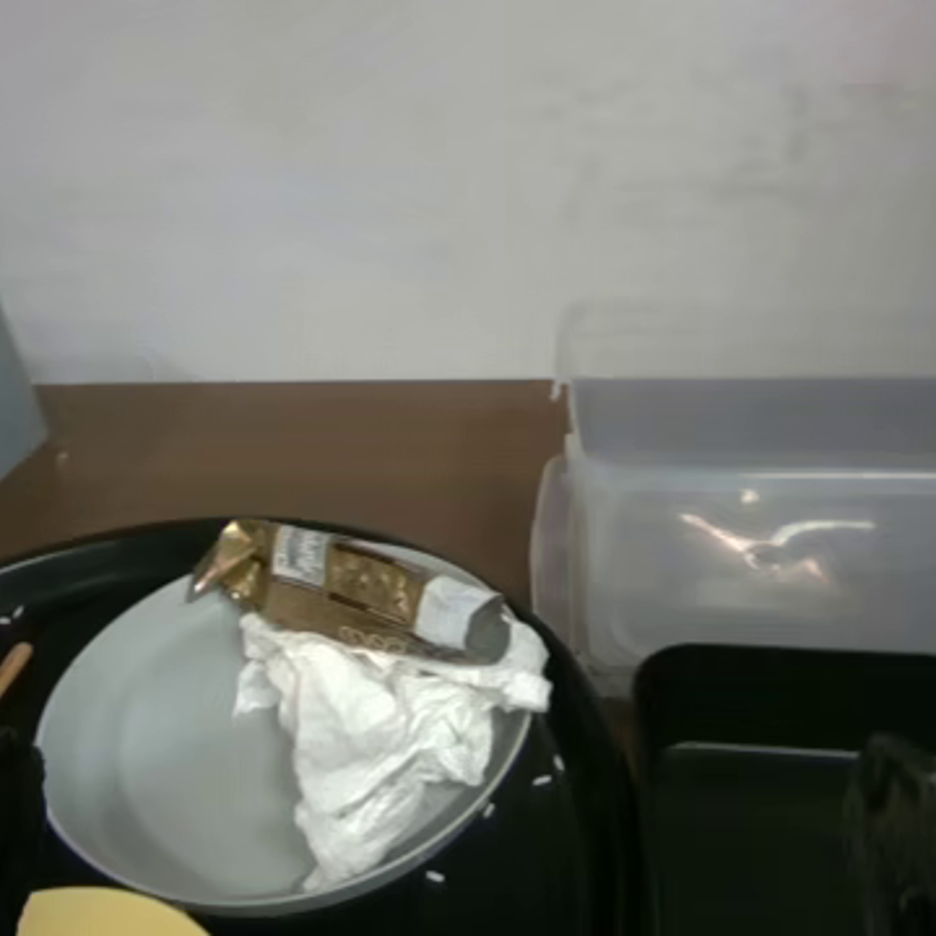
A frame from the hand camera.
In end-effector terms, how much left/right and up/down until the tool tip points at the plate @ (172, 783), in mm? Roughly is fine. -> 100 mm to the left / 165 mm down
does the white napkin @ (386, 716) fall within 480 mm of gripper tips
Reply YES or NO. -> YES
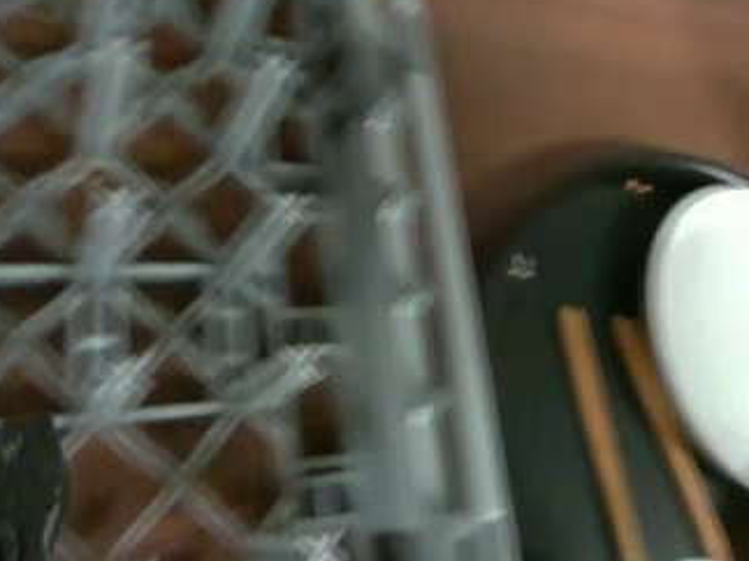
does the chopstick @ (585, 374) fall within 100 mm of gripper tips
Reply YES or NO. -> NO
